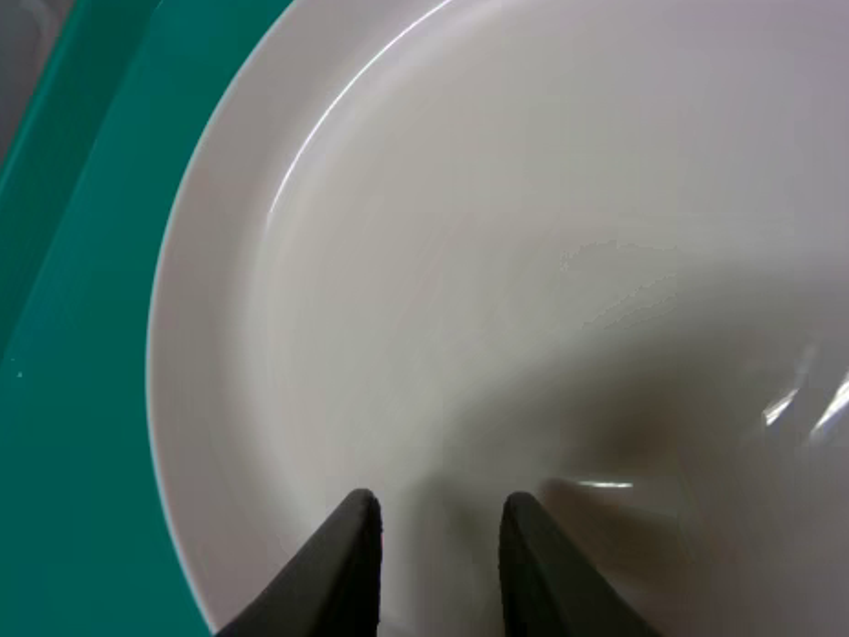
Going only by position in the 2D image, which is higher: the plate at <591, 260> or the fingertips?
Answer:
the plate at <591, 260>
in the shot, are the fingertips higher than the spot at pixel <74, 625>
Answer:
yes
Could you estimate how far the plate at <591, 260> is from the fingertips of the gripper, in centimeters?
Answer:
5.8
